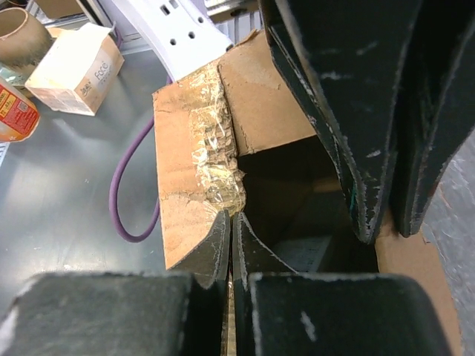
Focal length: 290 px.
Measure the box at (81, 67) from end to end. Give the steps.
Actual span ≈ 17.5 cm
Edge pixels: (52, 109), (109, 29)
Span in pixels = √((109 - 52)² + (109 - 29)²) = 98 px
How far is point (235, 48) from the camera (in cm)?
15.1
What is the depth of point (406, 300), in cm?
3.2
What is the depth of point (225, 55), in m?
0.154
